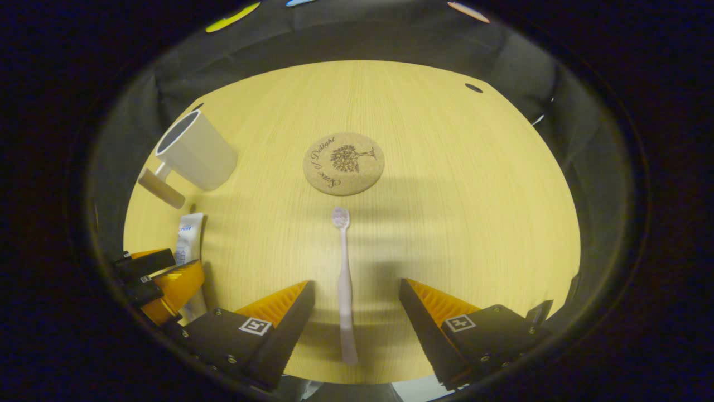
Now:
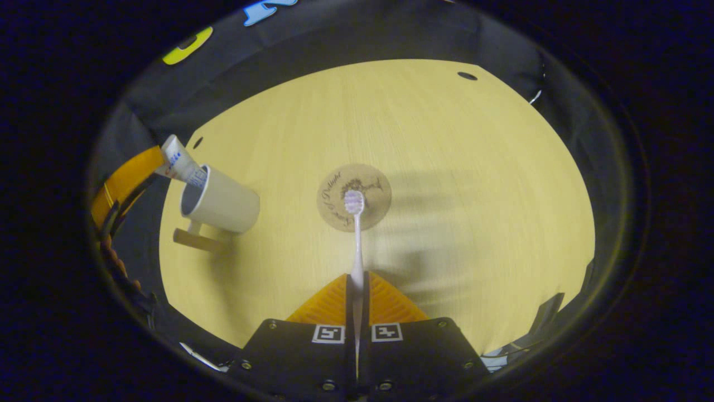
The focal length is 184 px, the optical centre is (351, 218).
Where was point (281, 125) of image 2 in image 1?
[284, 98]
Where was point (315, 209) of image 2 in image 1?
[299, 169]
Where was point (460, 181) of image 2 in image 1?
[455, 166]
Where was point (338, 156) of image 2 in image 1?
[335, 126]
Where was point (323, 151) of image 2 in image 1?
[321, 120]
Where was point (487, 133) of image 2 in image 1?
[484, 134]
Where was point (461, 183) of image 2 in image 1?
[456, 168]
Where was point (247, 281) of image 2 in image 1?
[204, 242]
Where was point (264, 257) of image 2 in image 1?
[229, 215]
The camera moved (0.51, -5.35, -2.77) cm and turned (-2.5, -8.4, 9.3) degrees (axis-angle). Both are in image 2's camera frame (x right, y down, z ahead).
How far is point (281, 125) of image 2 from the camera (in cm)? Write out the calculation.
Same point in image 1: (284, 98)
Lens distortion: too large to triangulate
Depth by eye ≈ 33.1 cm
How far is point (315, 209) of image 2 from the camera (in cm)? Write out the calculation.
Same point in image 1: (299, 169)
Lens distortion: too large to triangulate
Depth by eye ≈ 24.0 cm
